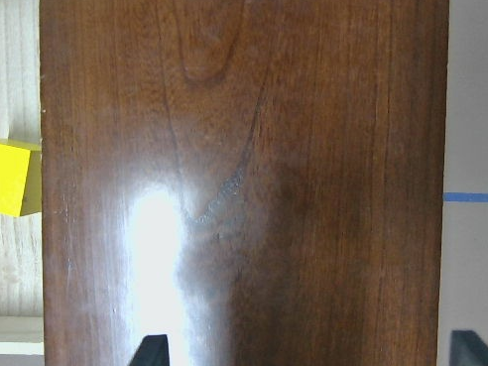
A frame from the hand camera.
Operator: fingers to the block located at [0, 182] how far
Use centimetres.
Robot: 27.5 centimetres
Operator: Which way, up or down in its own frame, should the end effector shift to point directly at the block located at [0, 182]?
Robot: up
